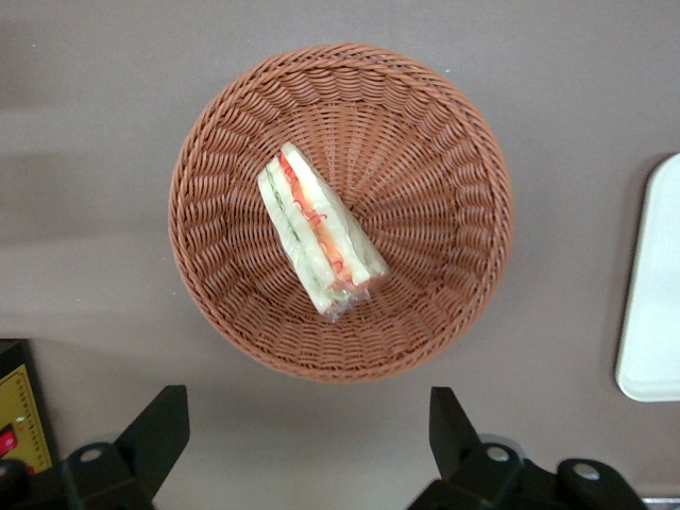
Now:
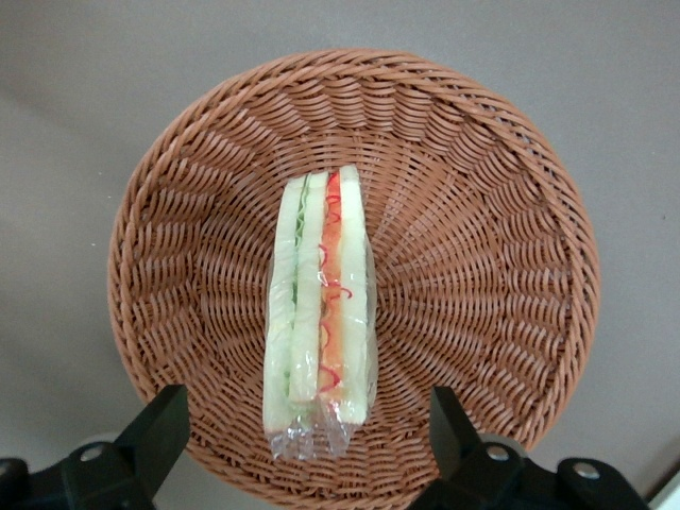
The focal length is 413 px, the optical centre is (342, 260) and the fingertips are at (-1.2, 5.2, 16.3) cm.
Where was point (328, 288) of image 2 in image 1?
[312, 220]
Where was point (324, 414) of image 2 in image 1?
[345, 285]
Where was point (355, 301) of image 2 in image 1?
[330, 217]
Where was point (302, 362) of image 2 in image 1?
[319, 267]
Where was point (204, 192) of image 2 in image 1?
[215, 217]
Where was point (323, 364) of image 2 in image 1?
[331, 261]
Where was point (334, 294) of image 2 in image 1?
[317, 221]
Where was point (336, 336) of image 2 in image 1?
[329, 241]
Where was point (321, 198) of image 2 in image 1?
[281, 173]
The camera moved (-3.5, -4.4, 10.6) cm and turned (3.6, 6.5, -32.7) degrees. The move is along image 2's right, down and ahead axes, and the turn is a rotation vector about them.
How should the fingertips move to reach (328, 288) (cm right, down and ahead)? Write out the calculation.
Same point in image 1: (312, 220)
Lens distortion: small
Without the rotation = (312, 220) rotated by (-3.6, -6.5, 32.7) degrees = (287, 221)
Parallax in y = 221 - 288 = -67 px
Pixels from centre = 221 - 260 = -39 px
Depth = (focal length * move down - pixels from centre * move ahead) / parallax = (413 * (-4.4) - (-39) * 10.6) / (-67) = (-1817.2 - (-413.4)) / (-67) = -1403.8 / (-67) = 21.0 cm
Right of the camera = (x - centre x) * depth / focal length = (328 - 342) * 21.0 / 413 = -0.7 cm
Down from the camera = (y - centre y) * depth / focal length = (288 - 260) * 21.0 / 413 = 1.4 cm
Offset = (right, down, depth) - fingertips = (-0.7, 1.4, 21.0) - (-1.2, 5.2, 16.3) = (0.5, -3.8, 4.7) cm
Would the fingertips close on that exact spot? no
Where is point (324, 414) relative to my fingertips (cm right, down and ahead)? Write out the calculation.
Same point in image 1: (345, 285)
Lens distortion: small
Without the rotation = (345, 285) rotated by (-3.6, -6.5, 32.7) degrees = (279, 295)
Parallax in y = 295 - 414 = -119 px
Pixels from centre = 295 - 260 = 35 px
Depth = (focal length * move down - pixels from centre * move ahead) / parallax = (413 * (-4.4) - 35 * 10.6) / (-119) = (-1817.2 - 371) / (-119) = -2188.2 / (-119) = 18.4 cm
Right of the camera = (x - centre x) * depth / focal length = (324 - 342) * 18.4 / 413 = -0.8 cm
Down from the camera = (y - centre y) * depth / focal length = (414 - 260) * 18.4 / 413 = 6.9 cm
Offset = (right, down, depth) - fingertips = (-0.8, 6.9, 18.4) - (-1.2, 5.2, 16.3) = (0.4, 1.7, 2.1) cm
Would the fingertips close on that exact spot? no
